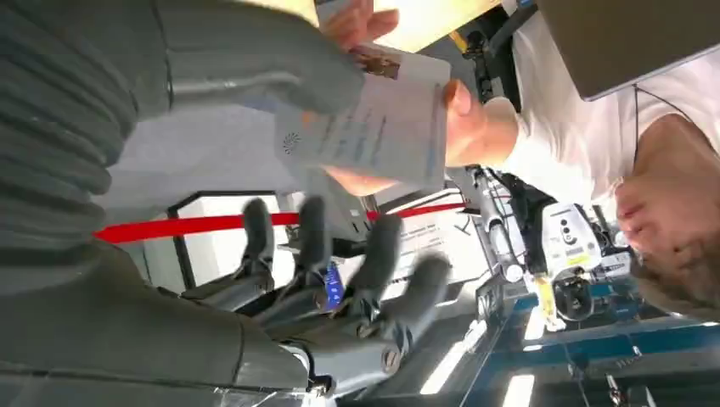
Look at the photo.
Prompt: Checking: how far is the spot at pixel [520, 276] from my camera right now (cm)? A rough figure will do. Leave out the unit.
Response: 225

